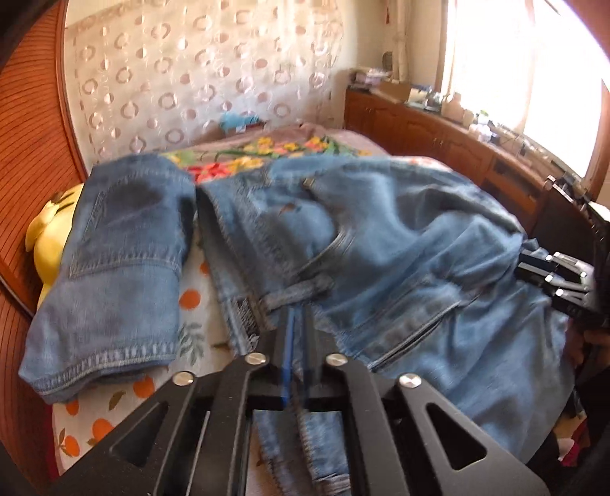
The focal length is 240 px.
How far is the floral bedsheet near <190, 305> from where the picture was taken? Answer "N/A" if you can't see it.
Depth: 16.7 centimeters.
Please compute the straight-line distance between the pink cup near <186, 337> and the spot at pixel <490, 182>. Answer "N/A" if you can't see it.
N/A
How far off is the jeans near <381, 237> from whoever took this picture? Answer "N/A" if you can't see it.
Close to 18.5 centimeters.
